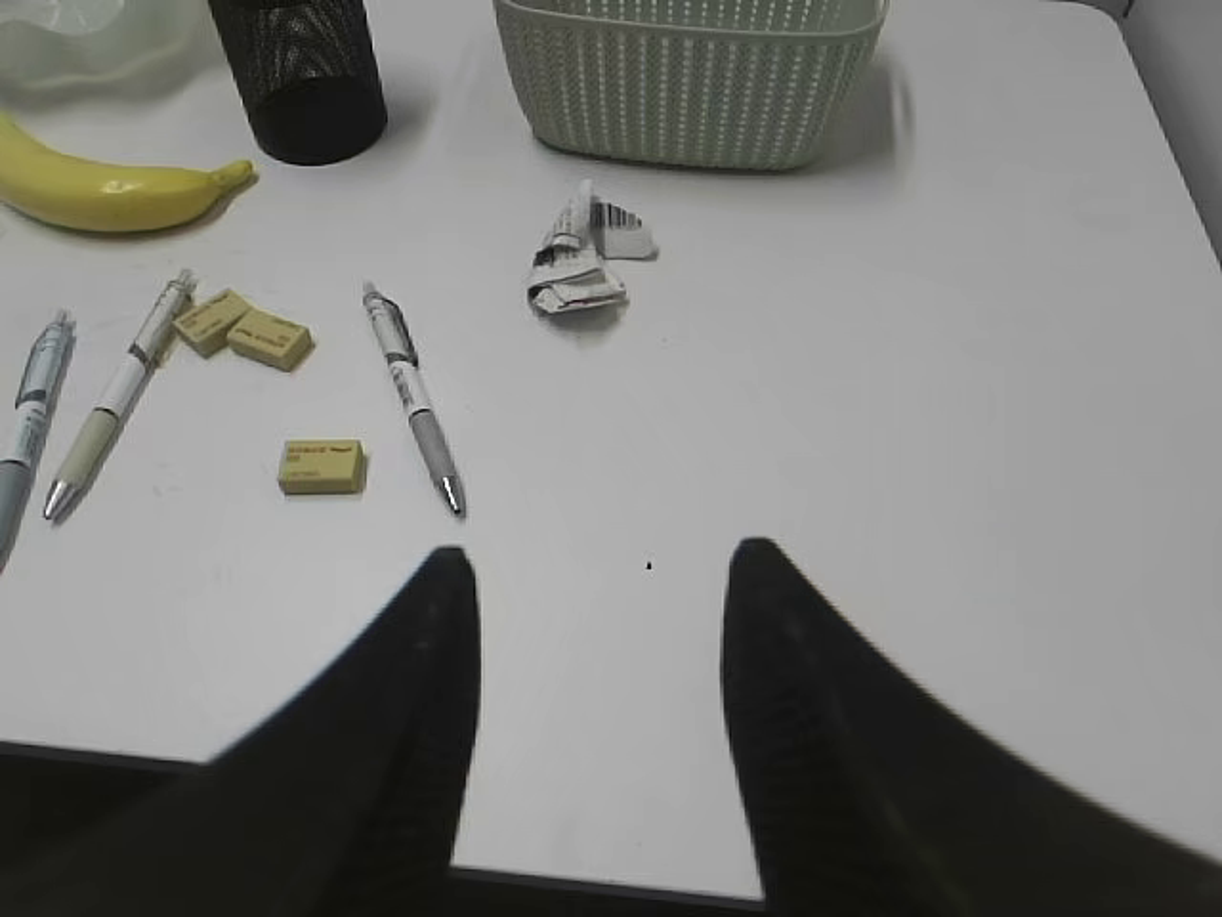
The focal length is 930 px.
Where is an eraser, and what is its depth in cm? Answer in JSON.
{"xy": [319, 467], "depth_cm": 37.7}
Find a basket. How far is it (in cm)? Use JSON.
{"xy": [715, 85], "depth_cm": 45.9}
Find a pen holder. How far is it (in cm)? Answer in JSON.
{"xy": [302, 65], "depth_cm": 46.6}
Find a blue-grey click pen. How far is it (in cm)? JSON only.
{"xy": [48, 358], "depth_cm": 42.2}
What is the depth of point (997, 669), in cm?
33.7
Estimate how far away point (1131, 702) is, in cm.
33.0
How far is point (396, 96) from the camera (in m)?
0.549
